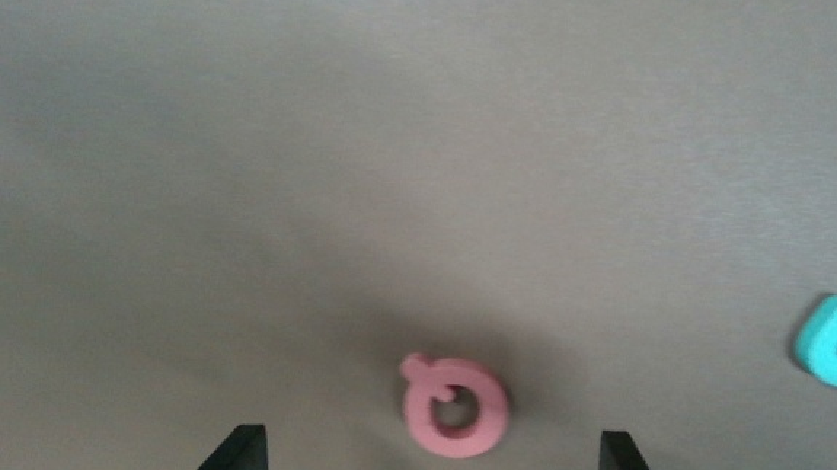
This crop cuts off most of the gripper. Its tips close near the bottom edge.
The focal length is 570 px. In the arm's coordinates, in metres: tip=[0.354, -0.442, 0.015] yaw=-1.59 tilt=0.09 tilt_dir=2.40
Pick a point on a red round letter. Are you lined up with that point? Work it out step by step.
Red round letter: pixel (454, 408)
Where the gripper would land: (442, 427)
Gap right in the picture ≈ 0.004 m
Gap up in the picture ≈ 0.005 m
Picture right, in the arm's axes = (cos(yaw), sin(yaw)) = (cos(-1.59), sin(-1.59)) = (-0.019, -1.000)
Picture up, in the arm's axes = (-sin(yaw), cos(yaw)) = (1.000, -0.019)
Move = gap right * picture right + gap up * picture up = 0.004 * (-0.019, -1.000) + 0.005 * (1.000, -0.019) = (0.005, -0.004) m
Target = tip + move = (0.354, -0.442) + (0.005, -0.004) = (0.359, -0.446) m
Length of the move = sqrt(0.005^2 + (-0.004)^2) = 0.006 m
Lined up (within 0.02 m)? 0.006 < 0.02, so yes
